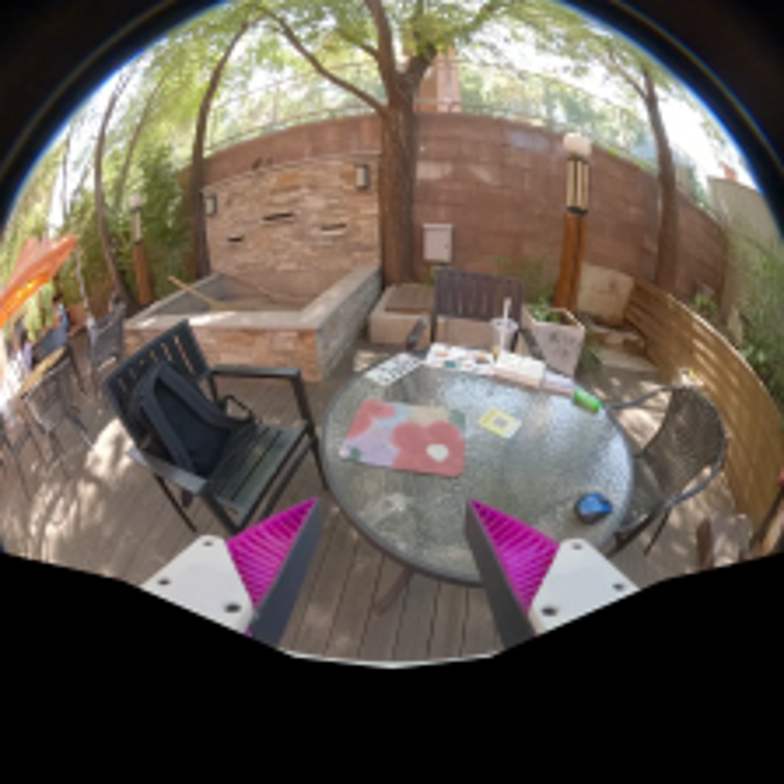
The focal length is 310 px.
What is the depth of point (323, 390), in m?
2.110
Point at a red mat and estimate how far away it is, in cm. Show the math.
Location: (407, 442)
Edges: (346, 431), (465, 444)
Size in pixels = sqrt((465 - 346)^2 + (444 - 431)^2) = 120 px
Physical size: about 26.6 cm
Distance = focal length * physical size / size in pixels = 310 * 26.6 / 120 = 68.7 cm
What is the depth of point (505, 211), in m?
2.933
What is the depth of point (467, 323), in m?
2.338
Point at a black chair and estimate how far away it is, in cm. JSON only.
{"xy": [253, 470], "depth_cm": 97.4}
